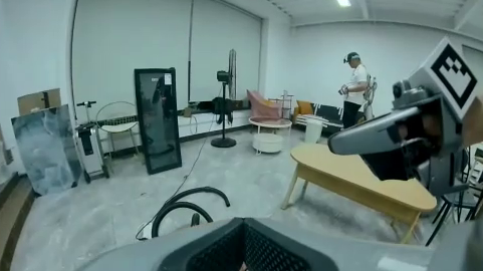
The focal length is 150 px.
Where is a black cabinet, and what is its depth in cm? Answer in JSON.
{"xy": [157, 120], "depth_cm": 138.7}
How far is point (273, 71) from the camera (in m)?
3.472
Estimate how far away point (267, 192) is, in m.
1.344
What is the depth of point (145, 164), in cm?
167.6
